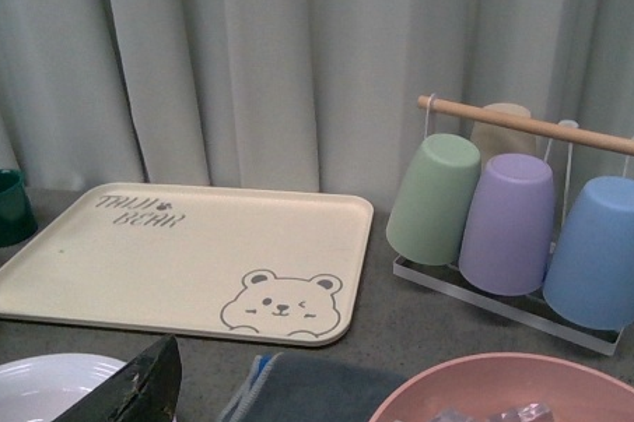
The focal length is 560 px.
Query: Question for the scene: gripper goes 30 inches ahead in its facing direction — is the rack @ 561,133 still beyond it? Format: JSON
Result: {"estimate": false}
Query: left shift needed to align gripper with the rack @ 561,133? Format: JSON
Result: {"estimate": false}
